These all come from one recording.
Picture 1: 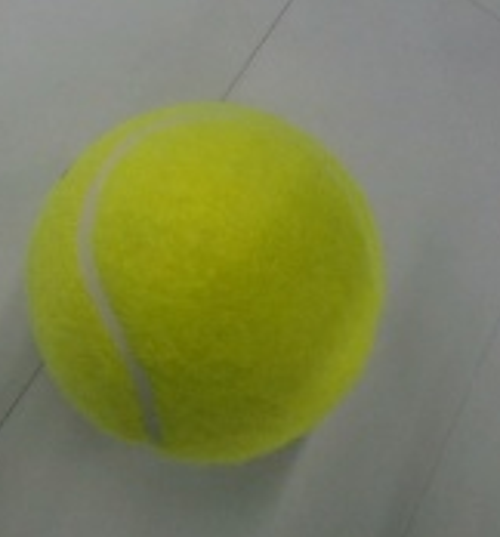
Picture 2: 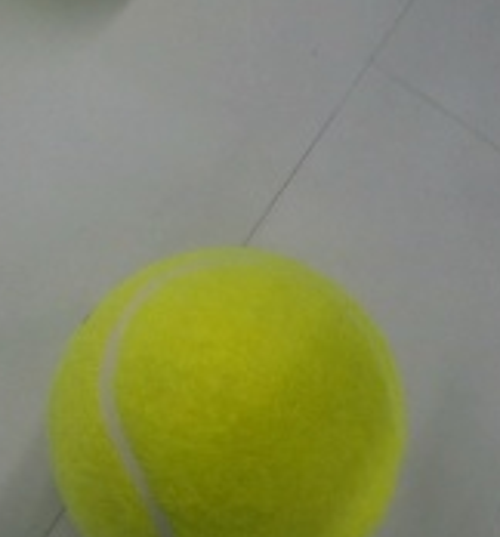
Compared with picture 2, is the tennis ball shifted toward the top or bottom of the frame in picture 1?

top

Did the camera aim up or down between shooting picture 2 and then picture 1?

down

